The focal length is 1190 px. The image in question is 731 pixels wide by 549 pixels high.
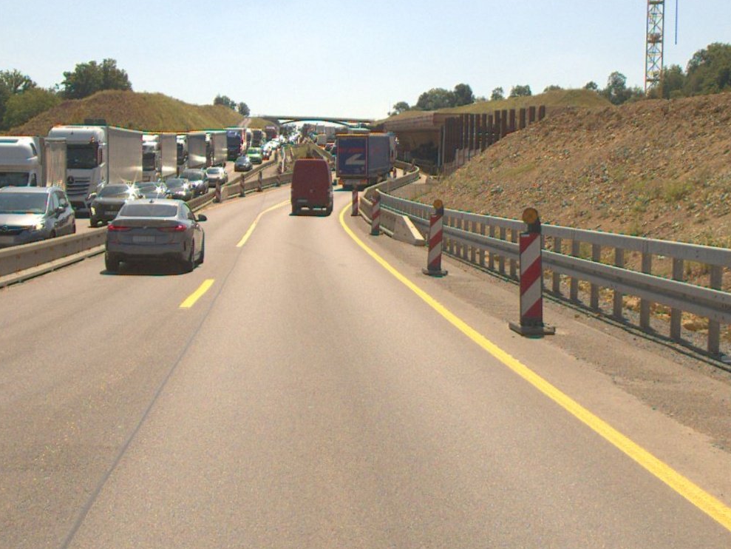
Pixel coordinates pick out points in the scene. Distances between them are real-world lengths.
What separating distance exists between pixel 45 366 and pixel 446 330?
5545 mm

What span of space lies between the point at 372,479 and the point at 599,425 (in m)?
2.54

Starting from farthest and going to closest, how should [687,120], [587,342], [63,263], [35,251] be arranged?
[687,120] > [63,263] > [35,251] > [587,342]

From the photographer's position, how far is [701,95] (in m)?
45.0

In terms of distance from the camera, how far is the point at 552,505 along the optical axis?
253 inches

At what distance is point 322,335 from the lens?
46.3 ft

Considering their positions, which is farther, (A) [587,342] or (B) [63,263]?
(B) [63,263]

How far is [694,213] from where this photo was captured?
3015 centimetres

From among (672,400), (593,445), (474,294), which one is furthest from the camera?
(474,294)

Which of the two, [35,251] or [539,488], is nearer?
[539,488]

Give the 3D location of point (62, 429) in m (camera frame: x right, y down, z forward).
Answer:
(-2.05, 1.00, 8.10)

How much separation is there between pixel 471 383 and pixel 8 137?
31.8 m

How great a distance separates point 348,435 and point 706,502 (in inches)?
98.7

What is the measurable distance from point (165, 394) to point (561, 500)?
4.07m

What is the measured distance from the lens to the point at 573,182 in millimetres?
45160

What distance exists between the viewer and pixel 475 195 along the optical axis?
182ft

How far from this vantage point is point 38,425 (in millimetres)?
8212

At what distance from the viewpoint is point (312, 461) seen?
732cm

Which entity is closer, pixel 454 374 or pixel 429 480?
pixel 429 480

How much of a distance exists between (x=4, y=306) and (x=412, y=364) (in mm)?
7727

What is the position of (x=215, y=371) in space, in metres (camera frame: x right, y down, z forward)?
(-1.38, 0.84, 11.02)

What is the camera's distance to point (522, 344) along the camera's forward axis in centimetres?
1373

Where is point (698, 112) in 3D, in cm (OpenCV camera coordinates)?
(1174, -546, 4232)
